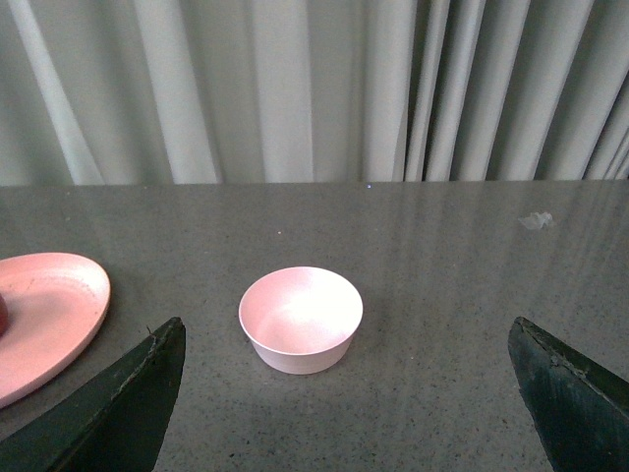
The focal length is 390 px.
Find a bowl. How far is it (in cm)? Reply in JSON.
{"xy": [301, 320], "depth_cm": 43.0}
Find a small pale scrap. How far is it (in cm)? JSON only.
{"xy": [537, 220], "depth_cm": 61.2}
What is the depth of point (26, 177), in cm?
74.8
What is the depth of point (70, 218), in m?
0.629
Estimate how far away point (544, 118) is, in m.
0.639
